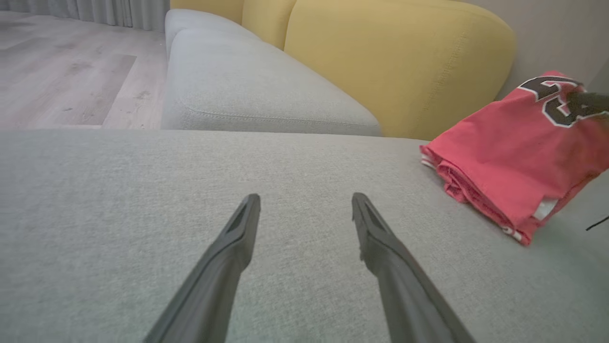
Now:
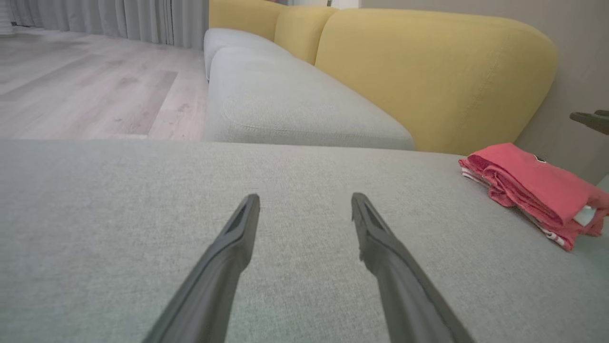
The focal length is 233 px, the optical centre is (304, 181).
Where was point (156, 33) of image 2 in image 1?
[112, 13]
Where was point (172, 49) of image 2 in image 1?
[131, 32]
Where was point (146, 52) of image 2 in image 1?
[101, 35]
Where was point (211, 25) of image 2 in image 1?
[173, 6]
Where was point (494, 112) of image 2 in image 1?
[456, 98]
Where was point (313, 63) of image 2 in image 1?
[281, 47]
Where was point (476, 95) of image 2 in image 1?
[439, 80]
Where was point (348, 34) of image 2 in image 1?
[317, 17]
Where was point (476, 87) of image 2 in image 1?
[439, 73]
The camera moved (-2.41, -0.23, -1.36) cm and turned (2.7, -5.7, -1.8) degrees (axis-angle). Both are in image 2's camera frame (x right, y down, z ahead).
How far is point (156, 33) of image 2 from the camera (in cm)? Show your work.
Same point in image 1: (112, 13)
Lens distortion: too large to triangulate
Depth ≈ 272.5 cm
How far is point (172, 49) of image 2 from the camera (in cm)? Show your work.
Same point in image 1: (131, 32)
Lens distortion: too large to triangulate
Depth ≈ 258.3 cm
